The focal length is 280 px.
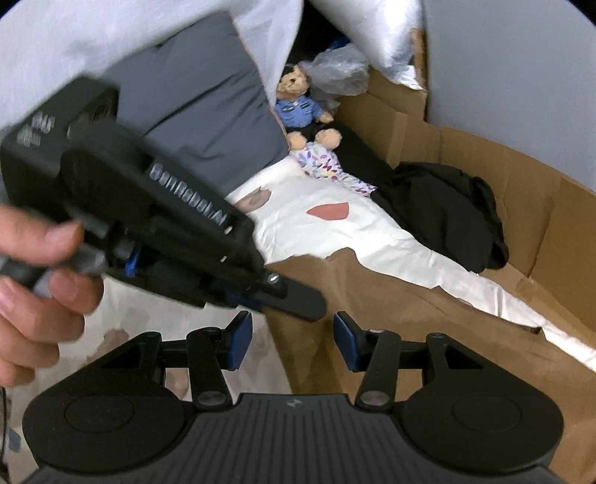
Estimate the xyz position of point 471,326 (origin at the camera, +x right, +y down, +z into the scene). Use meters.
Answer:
(0.253, 0.106, 0.332)

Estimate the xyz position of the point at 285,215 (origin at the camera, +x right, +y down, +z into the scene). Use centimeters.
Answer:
(-2.1, -7.3, 54.1)

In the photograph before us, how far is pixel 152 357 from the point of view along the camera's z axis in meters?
0.07

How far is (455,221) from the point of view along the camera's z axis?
0.45 metres

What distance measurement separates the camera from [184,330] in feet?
1.28

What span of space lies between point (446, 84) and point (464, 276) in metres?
0.43

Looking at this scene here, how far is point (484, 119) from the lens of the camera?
428mm

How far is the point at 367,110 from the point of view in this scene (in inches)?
25.67

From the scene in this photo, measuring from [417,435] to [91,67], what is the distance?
0.79 m

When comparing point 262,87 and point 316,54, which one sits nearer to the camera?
point 262,87

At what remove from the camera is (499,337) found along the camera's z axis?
1.001 feet

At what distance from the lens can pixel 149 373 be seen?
0.06 metres

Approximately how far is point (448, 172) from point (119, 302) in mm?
695

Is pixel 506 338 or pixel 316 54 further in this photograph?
pixel 316 54

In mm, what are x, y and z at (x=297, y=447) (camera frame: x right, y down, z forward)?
(0, 37, 43)

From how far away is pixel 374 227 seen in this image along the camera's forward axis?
51.3 centimetres

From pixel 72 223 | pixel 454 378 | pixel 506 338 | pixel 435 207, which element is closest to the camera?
pixel 454 378

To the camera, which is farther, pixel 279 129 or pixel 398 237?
pixel 279 129

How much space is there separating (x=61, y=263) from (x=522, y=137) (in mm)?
648

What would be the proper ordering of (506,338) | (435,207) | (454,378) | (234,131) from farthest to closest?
(234,131)
(435,207)
(506,338)
(454,378)

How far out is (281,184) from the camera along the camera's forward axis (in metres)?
0.61

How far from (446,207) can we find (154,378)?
0.52m

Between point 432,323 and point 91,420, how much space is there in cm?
39.2
